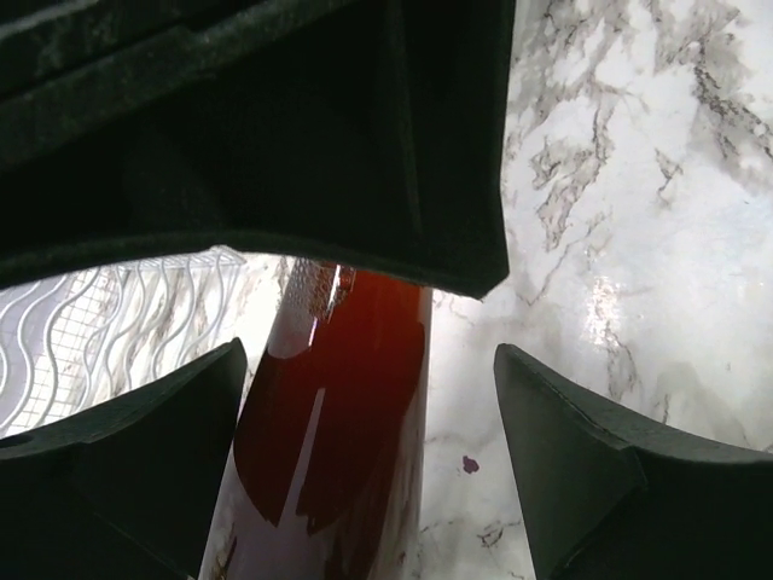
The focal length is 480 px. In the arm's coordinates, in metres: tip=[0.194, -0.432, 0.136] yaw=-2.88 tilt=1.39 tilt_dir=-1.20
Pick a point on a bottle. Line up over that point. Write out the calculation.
Bottle: at (320, 496)
Spot straight below the gripper: (369, 355)
Offset right in the picture ~ 0.001 m
Offset up in the picture ~ -0.043 m
Picture right, in the arm's axes = (cos(yaw), sin(yaw)) = (cos(-2.88), sin(-2.88)) = (-0.966, -0.259)
Picture up, in the arm's axes = (-sin(yaw), cos(yaw)) = (0.259, -0.966)
Move = offset right * picture right + offset up * picture up = 0.001 * (-0.966, -0.259) + (-0.043) * (0.259, -0.966) = (-0.012, 0.041) m
Goal = tip + move = (0.194, -0.432) + (-0.012, 0.041) = (0.182, -0.391) m
Length of the move = sqrt((-0.012)**2 + 0.041**2) = 0.043 m
Lined up already (within 0.02 m)? 0.043 >= 0.02, so no
